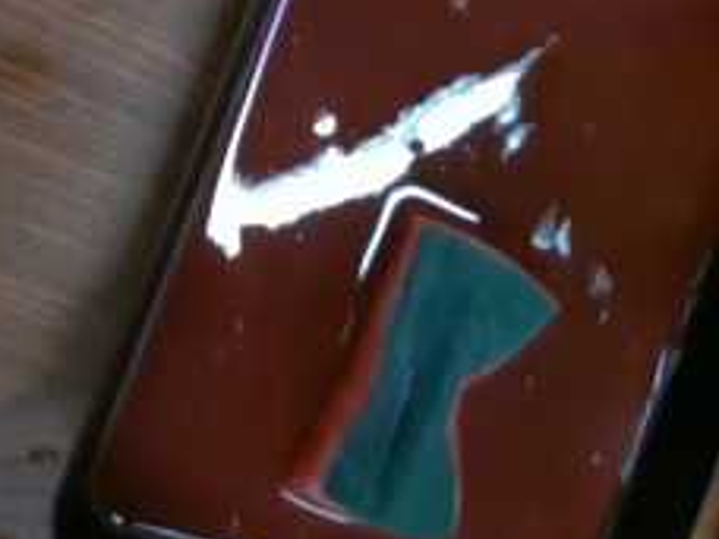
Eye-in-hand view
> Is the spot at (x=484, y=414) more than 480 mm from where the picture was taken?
no
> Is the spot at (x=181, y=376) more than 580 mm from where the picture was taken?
no
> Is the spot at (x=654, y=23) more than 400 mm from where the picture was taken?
no
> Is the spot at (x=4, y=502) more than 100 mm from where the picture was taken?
yes
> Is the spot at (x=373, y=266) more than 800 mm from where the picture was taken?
no
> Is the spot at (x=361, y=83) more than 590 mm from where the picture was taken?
no
